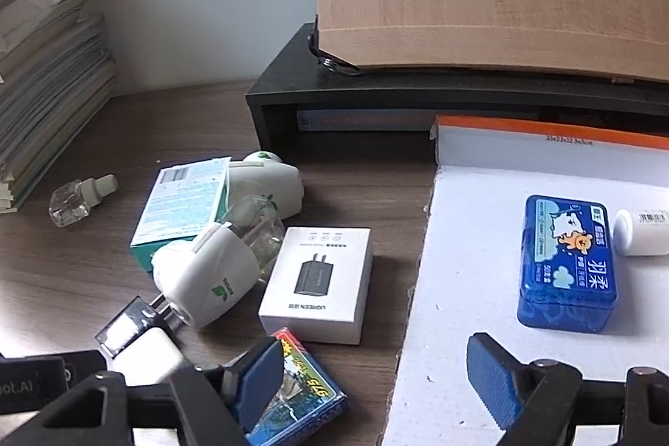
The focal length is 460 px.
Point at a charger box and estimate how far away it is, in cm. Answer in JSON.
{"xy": [320, 280], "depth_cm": 27.2}
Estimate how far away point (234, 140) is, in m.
0.456
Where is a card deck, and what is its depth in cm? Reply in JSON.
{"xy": [298, 392], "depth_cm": 22.6}
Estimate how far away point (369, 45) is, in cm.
35.1
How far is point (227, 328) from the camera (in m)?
0.282
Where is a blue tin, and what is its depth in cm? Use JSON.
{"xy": [565, 270], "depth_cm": 24.7}
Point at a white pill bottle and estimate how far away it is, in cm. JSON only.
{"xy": [654, 231], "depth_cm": 26.8}
